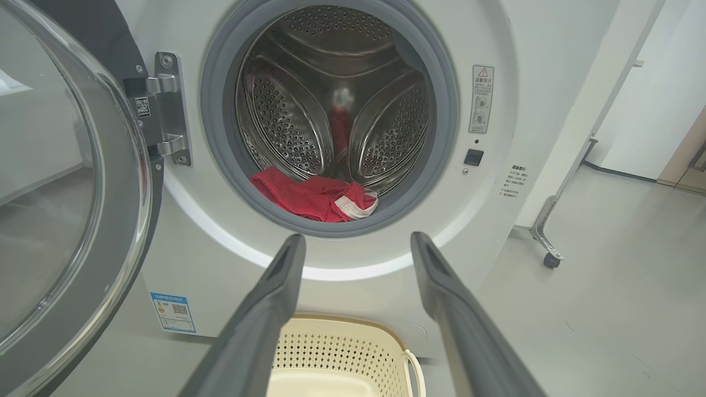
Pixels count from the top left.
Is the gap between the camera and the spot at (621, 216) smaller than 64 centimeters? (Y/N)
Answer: N.
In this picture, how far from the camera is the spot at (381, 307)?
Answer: 47.9 centimeters.
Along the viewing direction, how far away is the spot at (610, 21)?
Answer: 26.7 centimeters.
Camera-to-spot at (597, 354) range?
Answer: 68.0 centimeters.
